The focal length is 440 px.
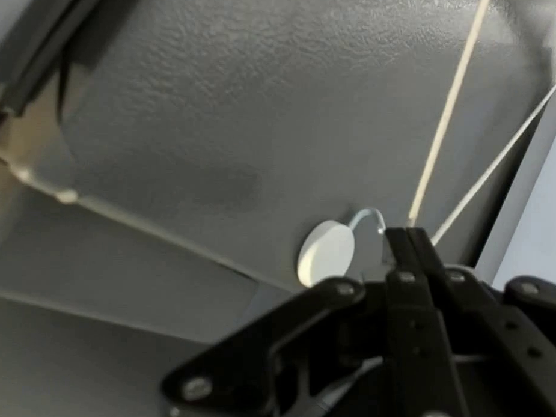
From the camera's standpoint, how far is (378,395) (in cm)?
8.4

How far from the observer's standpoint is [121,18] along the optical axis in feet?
0.394

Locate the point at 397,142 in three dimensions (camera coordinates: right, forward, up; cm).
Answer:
(6.4, 23.2, 3.6)

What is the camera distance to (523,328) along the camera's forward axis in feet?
0.302

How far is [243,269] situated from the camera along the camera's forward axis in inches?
7.00

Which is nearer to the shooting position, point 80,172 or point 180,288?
point 80,172

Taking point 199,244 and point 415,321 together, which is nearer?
point 415,321

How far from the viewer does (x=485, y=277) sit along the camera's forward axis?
34.7 cm

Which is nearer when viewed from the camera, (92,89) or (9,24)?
(9,24)

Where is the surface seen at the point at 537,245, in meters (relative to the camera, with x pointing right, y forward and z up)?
(0.205, 0.331, -0.029)

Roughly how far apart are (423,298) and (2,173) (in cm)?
11.7

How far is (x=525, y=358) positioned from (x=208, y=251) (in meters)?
0.109

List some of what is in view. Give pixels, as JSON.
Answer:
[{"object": "hanger", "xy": [326, 253]}]

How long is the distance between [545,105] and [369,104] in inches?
11.66

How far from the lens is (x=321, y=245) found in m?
0.193

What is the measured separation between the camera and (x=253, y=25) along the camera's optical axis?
0.147 meters

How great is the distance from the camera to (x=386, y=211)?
24.6cm
